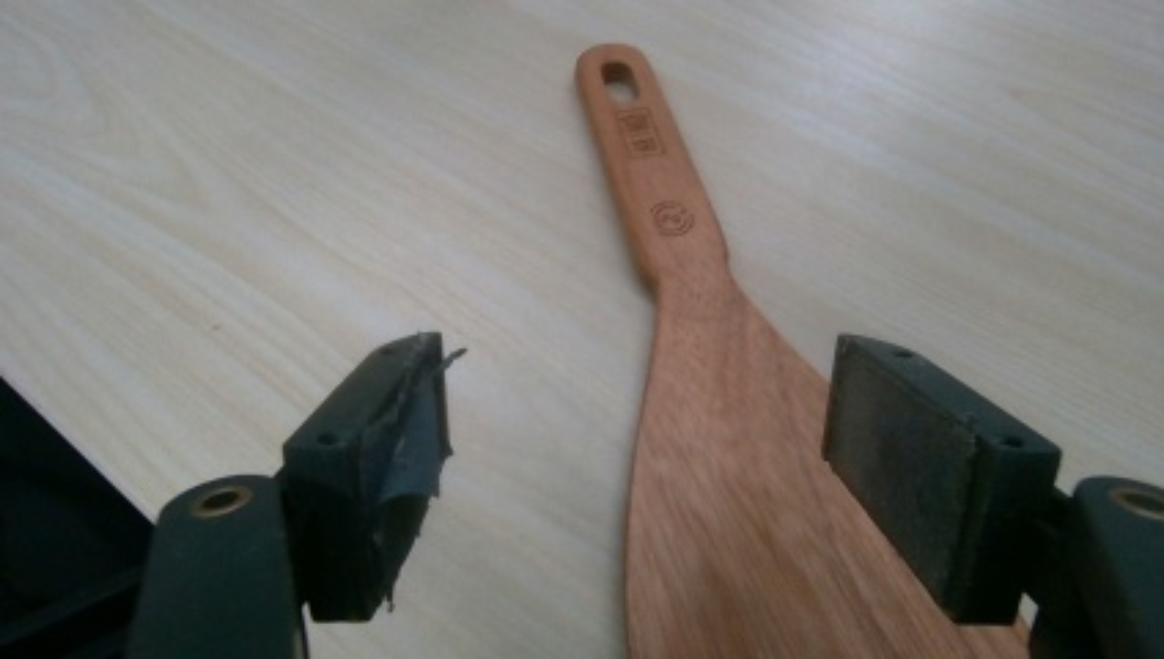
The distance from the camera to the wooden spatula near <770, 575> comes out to 4.6 inches.
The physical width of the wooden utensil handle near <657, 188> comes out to 0.9 inches.
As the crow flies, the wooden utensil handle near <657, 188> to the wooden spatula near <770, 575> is 3.9 inches.
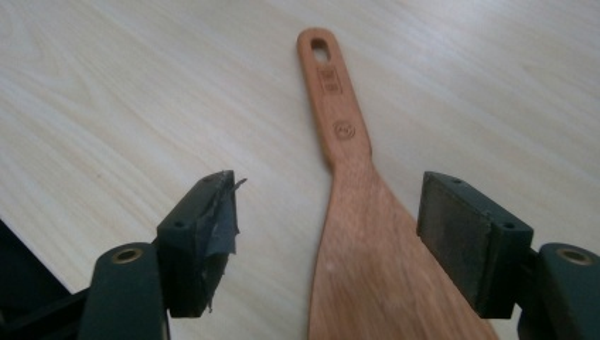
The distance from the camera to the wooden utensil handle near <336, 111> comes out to 6.3 inches.
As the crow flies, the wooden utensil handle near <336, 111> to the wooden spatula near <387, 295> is 3.6 inches.
